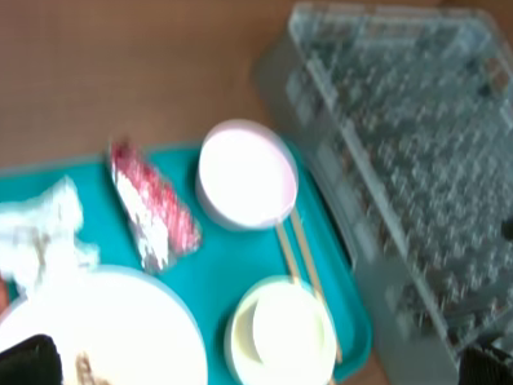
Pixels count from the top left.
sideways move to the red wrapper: 9 centimeters to the left
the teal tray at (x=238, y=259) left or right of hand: Left
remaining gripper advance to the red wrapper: 29 centimeters
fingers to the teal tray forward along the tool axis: 33 centimeters
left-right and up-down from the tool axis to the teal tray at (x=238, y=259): 3 centimeters to the left, 19 centimeters down
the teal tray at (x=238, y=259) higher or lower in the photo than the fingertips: Higher
